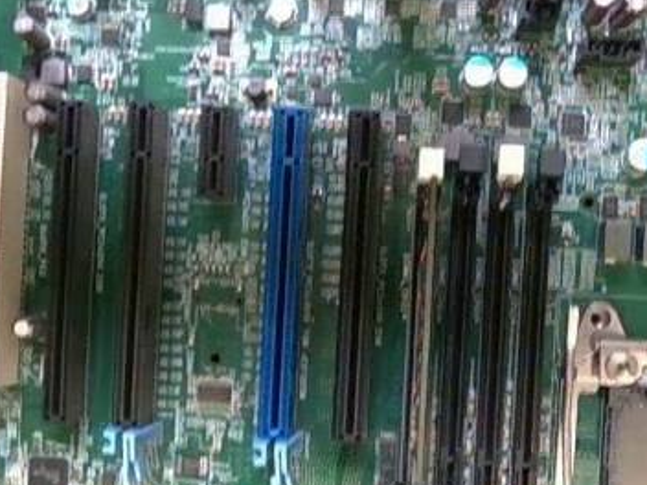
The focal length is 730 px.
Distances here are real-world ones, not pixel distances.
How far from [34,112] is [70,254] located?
40 mm

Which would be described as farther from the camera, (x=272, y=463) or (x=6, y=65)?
(x=6, y=65)

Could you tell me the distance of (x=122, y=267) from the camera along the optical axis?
208 mm

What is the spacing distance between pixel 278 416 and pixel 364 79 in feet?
0.32

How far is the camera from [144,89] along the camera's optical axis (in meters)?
0.21

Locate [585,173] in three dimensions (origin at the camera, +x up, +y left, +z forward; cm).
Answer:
(1.9, -7.3, 20.0)

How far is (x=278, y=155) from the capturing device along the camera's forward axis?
7.88 inches

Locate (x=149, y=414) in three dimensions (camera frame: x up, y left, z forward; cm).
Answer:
(-4.9, 4.9, 20.2)

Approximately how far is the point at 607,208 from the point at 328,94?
0.08m

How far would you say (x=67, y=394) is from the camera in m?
0.20

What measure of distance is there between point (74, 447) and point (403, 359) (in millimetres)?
98

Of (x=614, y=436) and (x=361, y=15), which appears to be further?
(x=361, y=15)

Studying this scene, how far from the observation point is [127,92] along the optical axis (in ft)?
0.70

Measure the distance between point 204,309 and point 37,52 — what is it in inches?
3.49

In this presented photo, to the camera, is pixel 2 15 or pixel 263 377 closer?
pixel 263 377

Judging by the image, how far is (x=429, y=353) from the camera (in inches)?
7.76

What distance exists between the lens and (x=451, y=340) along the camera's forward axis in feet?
0.64

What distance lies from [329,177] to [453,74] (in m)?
0.04

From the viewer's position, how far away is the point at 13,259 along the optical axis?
0.21 metres

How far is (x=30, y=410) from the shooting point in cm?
20.9

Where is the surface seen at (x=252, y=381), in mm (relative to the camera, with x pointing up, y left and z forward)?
(-40, 20, 204)
